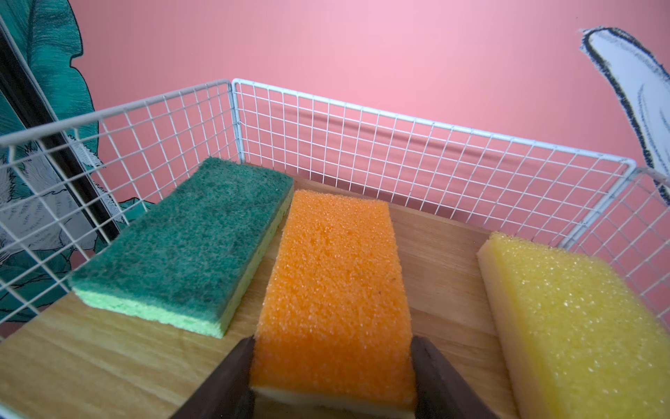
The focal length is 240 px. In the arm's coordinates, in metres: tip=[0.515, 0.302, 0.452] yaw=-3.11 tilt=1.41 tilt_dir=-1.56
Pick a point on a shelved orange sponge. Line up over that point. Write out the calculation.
Shelved orange sponge: at (333, 332)
Spot straight below the gripper: (329, 351)
Error right in the picture ≈ 0.001 m
Error up in the picture ≈ 0.004 m
Picture right, in the arm's axes = (cos(yaw), sin(yaw)) = (cos(-3.11), sin(-3.11)) = (-1.000, -0.032)
Picture up, in the arm's axes = (-sin(yaw), cos(yaw)) = (0.032, -1.000)
Move = error right × picture right + error up × picture up = 0.001 × (-1.000, -0.032) + 0.004 × (0.032, -1.000) = (-0.001, -0.004) m
Target = tip + move = (0.515, 0.302) + (-0.001, -0.004) = (0.514, 0.298) m
Distance to move = √((-0.001)² + (-0.004)²) = 0.004 m
Lined up before the move (within 0.02 m)? 0.004 < 0.02, so yes
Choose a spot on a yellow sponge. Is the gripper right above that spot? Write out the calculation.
Yellow sponge: at (585, 342)
Spot straight below the gripper: (329, 351)
Error right in the picture ≈ 0.112 m
Error up in the picture ≈ 0.005 m
Picture right, in the arm's axes = (cos(yaw), sin(yaw)) = (cos(-3.11), sin(-3.11)) = (-1.000, -0.032)
Picture up, in the arm's axes = (-sin(yaw), cos(yaw)) = (0.032, -1.000)
Move = error right × picture right + error up × picture up = 0.112 × (-1.000, -0.032) + 0.005 × (0.032, -1.000) = (-0.112, -0.009) m
Target = tip + move = (0.515, 0.302) + (-0.112, -0.009) = (0.403, 0.293) m
Distance to move = √((-0.112)² + (-0.009)²) = 0.112 m
Lined up (within 0.02 m)? 0.112 ≥ 0.02, so no
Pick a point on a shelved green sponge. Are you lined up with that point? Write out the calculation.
Shelved green sponge: at (173, 272)
Spot straight below the gripper: (329, 351)
Error right in the picture ≈ -0.074 m
Error up in the picture ≈ 0.028 m
Picture right, in the arm's axes = (cos(yaw), sin(yaw)) = (cos(-3.11), sin(-3.11)) = (-1.000, -0.032)
Picture up, in the arm's axes = (-sin(yaw), cos(yaw)) = (0.032, -1.000)
Move = error right × picture right + error up × picture up = -0.074 × (-1.000, -0.032) + 0.028 × (0.032, -1.000) = (0.075, -0.026) m
Target = tip + move = (0.515, 0.302) + (0.075, -0.026) = (0.590, 0.276) m
Distance to move = √(0.075² + (-0.026)²) = 0.079 m
Lined up (within 0.02 m)? 0.079 ≥ 0.02, so no
